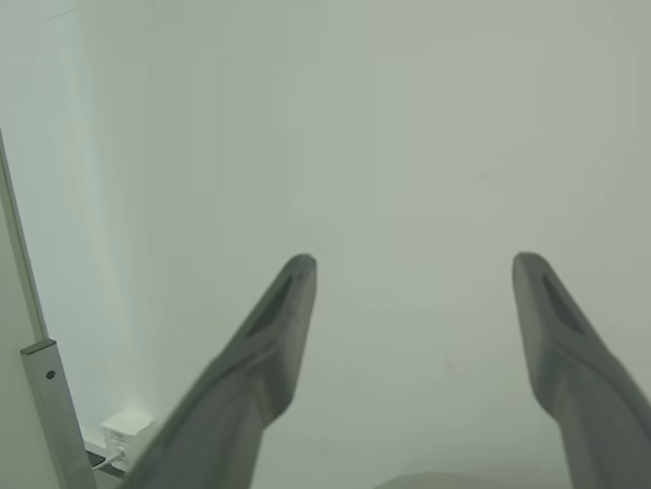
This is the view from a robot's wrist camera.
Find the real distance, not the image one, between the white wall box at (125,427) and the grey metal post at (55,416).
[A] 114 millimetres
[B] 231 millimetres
A
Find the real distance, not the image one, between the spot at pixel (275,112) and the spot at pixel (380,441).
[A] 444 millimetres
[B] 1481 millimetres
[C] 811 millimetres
A
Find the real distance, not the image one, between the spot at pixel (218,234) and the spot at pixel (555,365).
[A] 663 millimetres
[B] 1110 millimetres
A
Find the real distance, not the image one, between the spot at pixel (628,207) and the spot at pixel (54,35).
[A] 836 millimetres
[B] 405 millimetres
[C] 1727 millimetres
A
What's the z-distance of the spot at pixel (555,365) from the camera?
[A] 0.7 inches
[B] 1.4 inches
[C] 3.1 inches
C
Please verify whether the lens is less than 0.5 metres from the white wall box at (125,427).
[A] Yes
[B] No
B
